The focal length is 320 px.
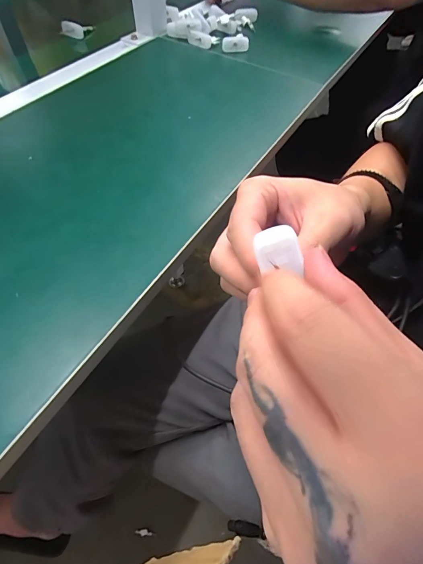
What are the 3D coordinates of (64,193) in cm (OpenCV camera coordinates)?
(-15.3, -9.2, 33.1)

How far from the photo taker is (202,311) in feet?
1.419

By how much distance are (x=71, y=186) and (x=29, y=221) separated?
0.057m

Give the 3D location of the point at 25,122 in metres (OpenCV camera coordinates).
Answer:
(-0.220, -0.189, 0.376)

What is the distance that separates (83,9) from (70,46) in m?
0.449

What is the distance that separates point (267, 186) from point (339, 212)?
4.5 cm

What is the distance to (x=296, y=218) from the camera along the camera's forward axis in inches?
7.70

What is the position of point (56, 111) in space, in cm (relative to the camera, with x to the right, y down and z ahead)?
(-19.4, -21.3, 39.8)

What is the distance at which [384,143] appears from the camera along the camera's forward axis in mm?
350

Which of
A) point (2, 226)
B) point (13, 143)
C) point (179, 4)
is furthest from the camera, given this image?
point (179, 4)

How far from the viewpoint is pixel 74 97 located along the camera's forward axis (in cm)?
41.8

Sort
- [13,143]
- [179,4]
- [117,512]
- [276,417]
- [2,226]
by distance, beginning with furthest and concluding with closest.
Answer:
[117,512]
[179,4]
[13,143]
[2,226]
[276,417]

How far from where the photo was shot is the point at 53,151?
355 millimetres

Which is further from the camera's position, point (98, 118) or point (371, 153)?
point (98, 118)

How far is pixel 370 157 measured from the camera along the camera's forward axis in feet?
1.159

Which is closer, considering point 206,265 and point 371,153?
point 371,153

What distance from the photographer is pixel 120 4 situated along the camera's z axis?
0.896 m

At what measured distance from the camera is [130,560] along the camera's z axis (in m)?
0.698

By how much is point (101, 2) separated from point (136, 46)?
1.734 feet

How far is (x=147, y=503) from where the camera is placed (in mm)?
778

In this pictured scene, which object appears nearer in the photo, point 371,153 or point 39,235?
point 39,235

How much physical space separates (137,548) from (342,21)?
3.740ft

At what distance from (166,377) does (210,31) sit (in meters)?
0.560
